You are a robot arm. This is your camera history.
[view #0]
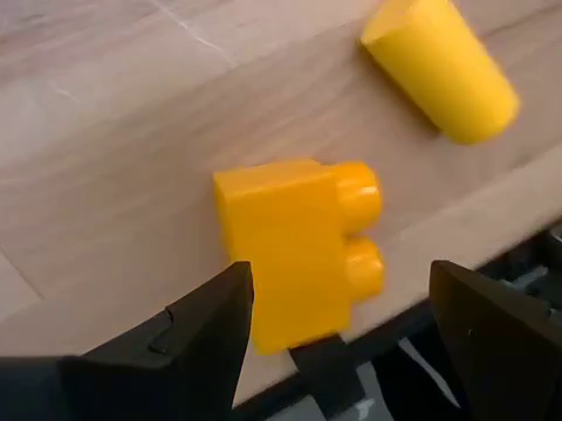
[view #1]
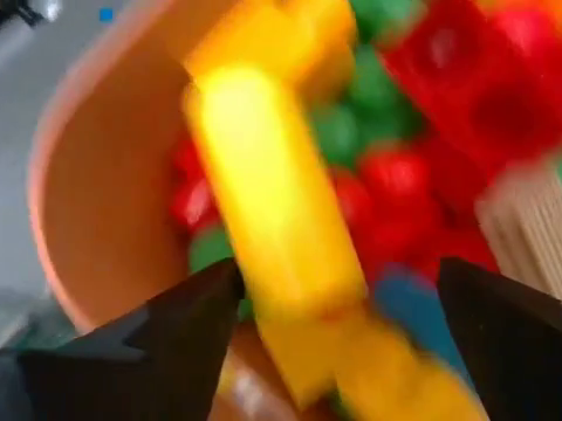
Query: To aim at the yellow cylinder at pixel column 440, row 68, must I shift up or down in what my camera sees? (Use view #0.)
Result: up
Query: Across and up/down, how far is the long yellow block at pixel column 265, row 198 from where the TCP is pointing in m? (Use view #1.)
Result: left 0.021 and up 0.023
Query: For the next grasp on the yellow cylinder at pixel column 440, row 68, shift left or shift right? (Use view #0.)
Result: right
